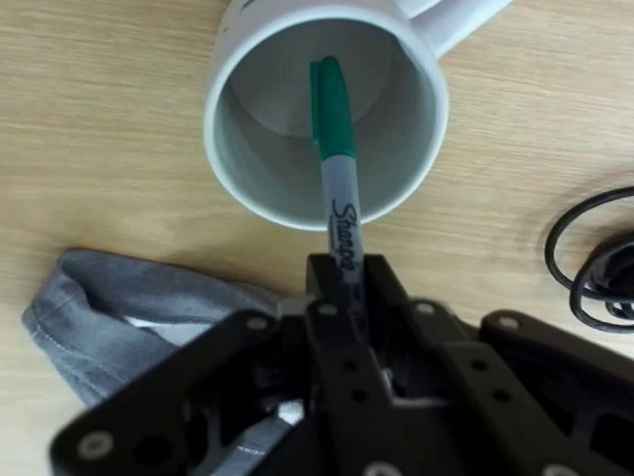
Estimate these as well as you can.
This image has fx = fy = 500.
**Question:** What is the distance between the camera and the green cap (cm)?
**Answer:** ~19.1 centimetres

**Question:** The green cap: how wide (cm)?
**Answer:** ~1.5 centimetres

